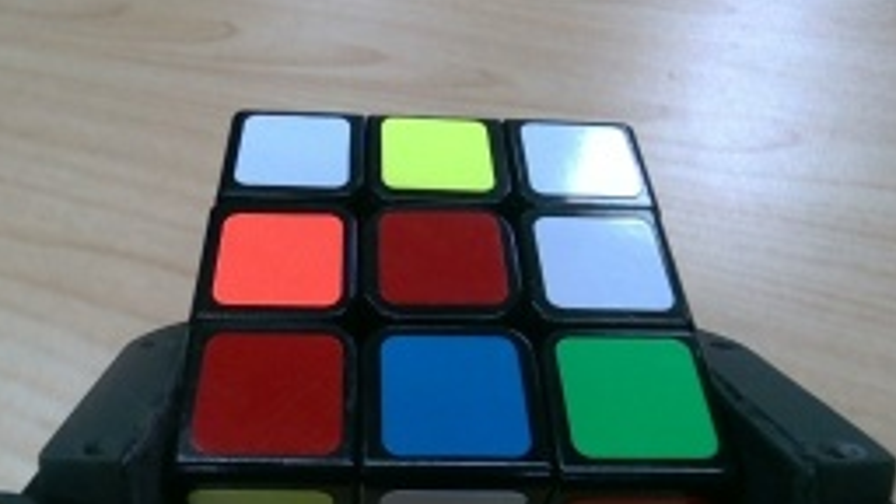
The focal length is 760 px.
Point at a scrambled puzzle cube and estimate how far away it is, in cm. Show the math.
Location: (453, 467)
Edge pixels: (187, 381), (705, 381)
Span in the image = 705 - 187 = 518 px
Physical span ≈ 5.1 cm
Depth = focal length * physical span / span in the image = 760 * 5.1 / 518 = 7.5 cm
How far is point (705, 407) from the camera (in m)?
0.07
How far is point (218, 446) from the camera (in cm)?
6.9
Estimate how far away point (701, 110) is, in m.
0.21
